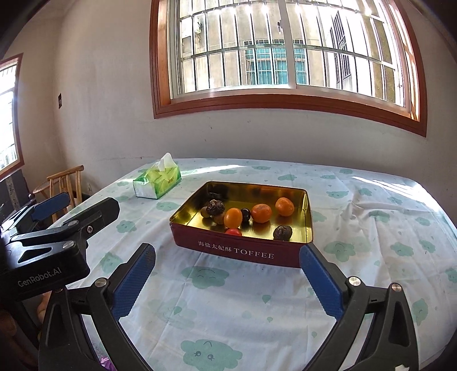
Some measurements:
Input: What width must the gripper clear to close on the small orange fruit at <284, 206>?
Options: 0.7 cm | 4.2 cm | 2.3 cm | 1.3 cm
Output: 4.2 cm
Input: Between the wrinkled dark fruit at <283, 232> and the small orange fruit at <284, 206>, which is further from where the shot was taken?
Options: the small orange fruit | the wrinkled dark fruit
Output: the small orange fruit
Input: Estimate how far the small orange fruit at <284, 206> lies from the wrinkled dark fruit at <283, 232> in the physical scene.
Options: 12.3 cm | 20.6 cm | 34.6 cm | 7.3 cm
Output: 7.3 cm
